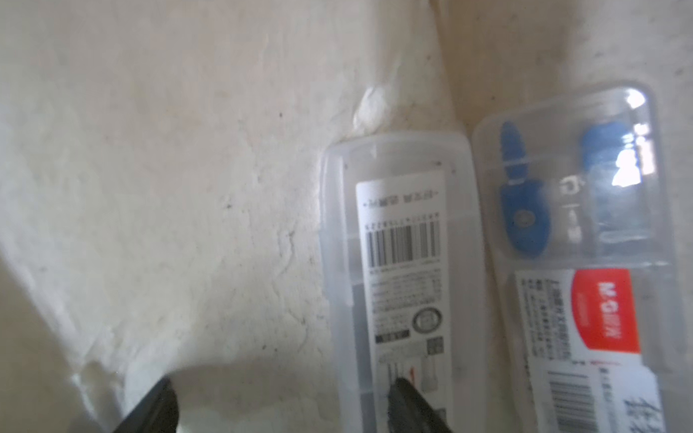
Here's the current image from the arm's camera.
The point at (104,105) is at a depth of 74mm.
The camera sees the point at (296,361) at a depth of 100mm.
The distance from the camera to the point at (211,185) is 87mm.
